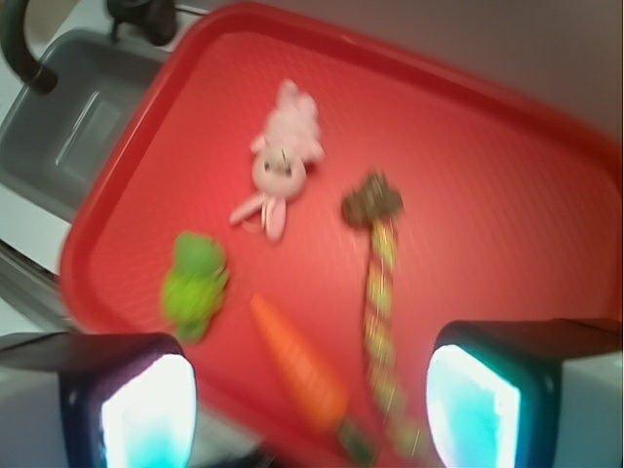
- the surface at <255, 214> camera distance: 26cm
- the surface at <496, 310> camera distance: 23cm
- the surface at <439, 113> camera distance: 27cm
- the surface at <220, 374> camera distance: 24cm
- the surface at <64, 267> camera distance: 27cm
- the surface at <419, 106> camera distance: 27cm
